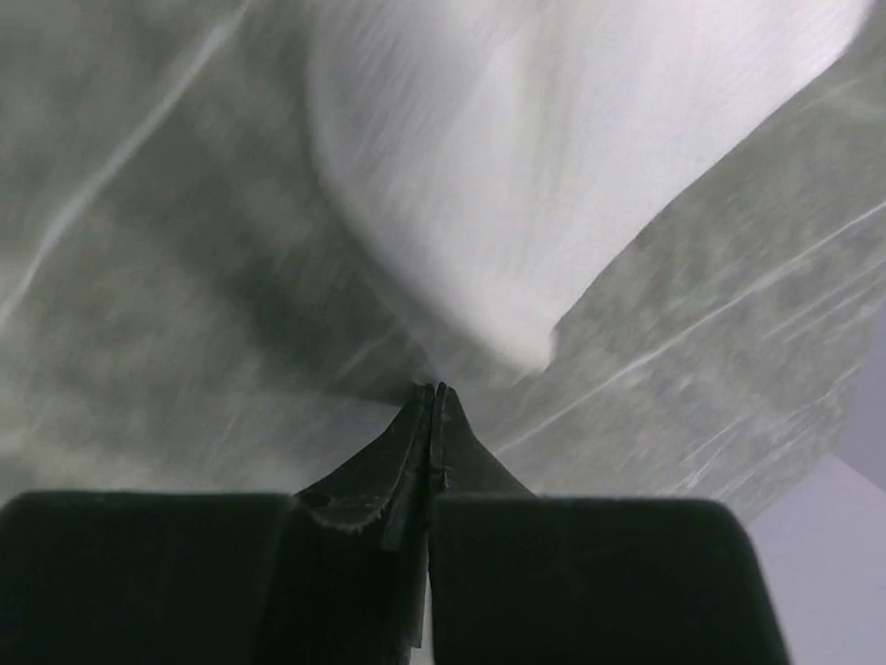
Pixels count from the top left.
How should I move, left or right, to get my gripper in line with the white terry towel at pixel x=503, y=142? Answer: right
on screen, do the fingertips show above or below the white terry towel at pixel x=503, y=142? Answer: below
